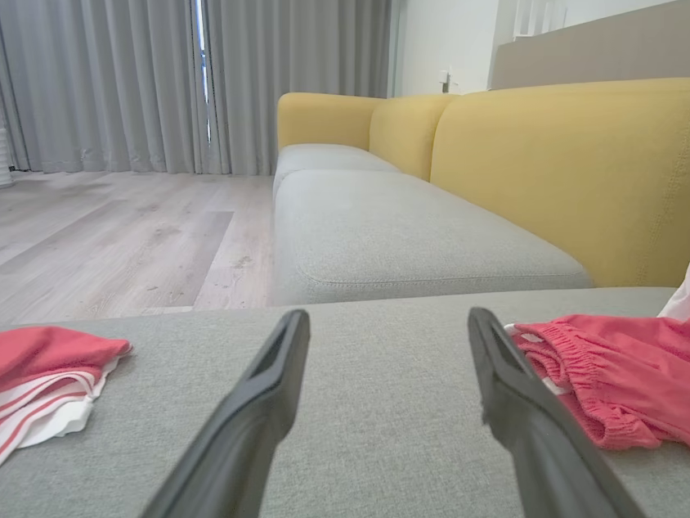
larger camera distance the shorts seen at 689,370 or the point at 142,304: the point at 142,304
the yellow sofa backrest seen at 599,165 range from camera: 743 millimeters
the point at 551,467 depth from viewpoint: 58 millimeters
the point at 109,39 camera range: 3223 millimeters
